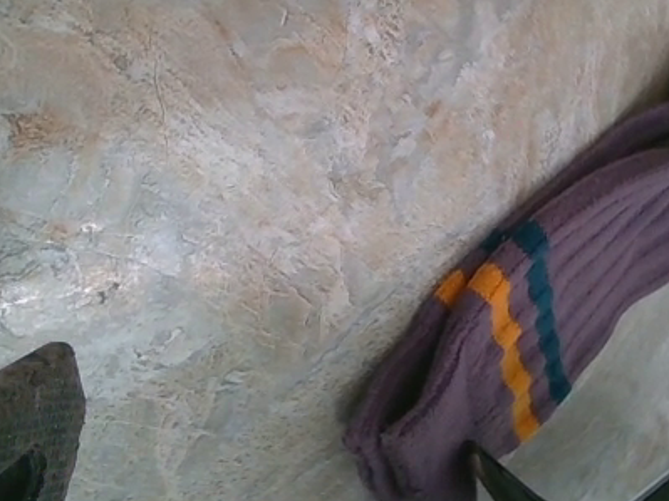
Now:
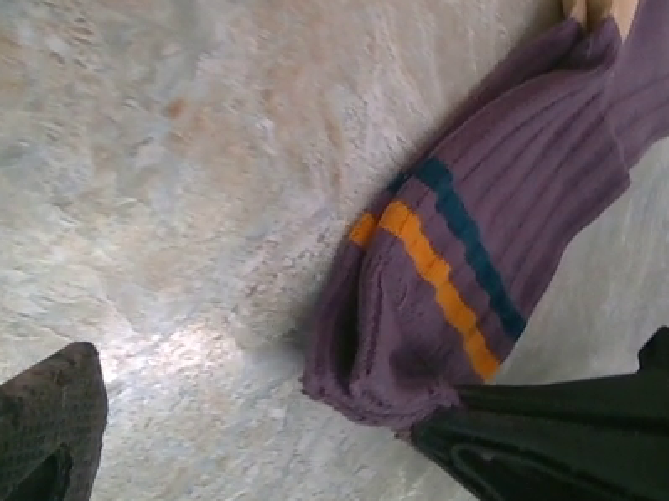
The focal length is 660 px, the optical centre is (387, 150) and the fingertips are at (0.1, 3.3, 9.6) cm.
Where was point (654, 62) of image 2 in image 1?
out of view
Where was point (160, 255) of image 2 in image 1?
[385, 238]
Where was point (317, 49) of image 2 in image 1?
[543, 74]
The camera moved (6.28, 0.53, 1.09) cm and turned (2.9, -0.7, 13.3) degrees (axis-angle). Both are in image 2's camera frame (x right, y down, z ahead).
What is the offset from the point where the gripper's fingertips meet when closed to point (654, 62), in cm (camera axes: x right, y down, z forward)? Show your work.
Same point in image 1: out of view, so can't triangulate
Depth: about 31.1 cm
Right of the camera = (x - centre x) * depth / focal length = (654 - 387) * 31.1 / 660 = 12.6 cm
Down from the camera = (y - centre y) * depth / focal length = (62 - 150) * 31.1 / 660 = -4.1 cm
From the fingertips = (right, down, depth) - fingertips = (12.6, -4.1, 31.1) - (0.1, 3.3, 9.6) = (12.5, -7.4, 21.5) cm
Is that point where the fingertips would close? no
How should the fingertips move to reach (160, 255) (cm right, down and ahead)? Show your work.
Same point in image 1: (385, 238)
Lens distortion: small
Without the rotation = (385, 238) rotated by (-2.9, 0.7, -13.3) degrees = (417, 269)
Disparity in x = 417 - 160 = 257 px
Pixels from centre = 417 - 387 = 30 px
Depth = (focal length * move right - pixels from centre * move ahead) / disparity = (660 * 6.28 - 30 * 1.09) / 257 = (4144.8 - 32.7) / 257 = 4112.1 / 257 = 16.0 cm
Right of the camera = (x - centre x) * depth / focal length = (160 - 387) * 16.0 / 660 = -5.5 cm
Down from the camera = (y - centre y) * depth / focal length = (255 - 150) * 16.0 / 660 = 2.5 cm
From the fingertips = (right, down, depth) - fingertips = (-5.5, 2.5, 16.0) - (0.1, 3.3, 9.6) = (-5.6, -0.8, 6.4) cm
Is that point where the fingertips would close? no
